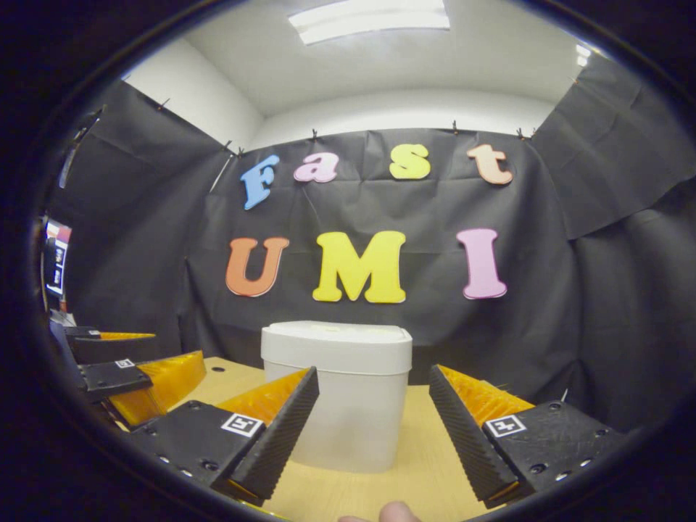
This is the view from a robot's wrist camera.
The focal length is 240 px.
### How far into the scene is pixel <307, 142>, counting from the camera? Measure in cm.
Roughly 114.9 cm.

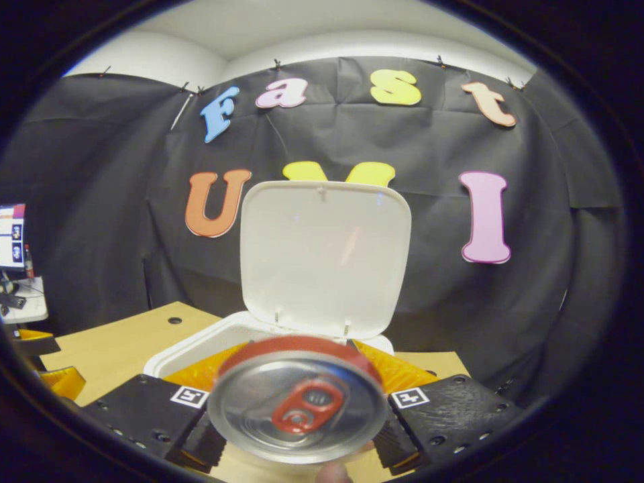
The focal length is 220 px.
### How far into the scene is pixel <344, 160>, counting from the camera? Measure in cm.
Roughly 61.5 cm.

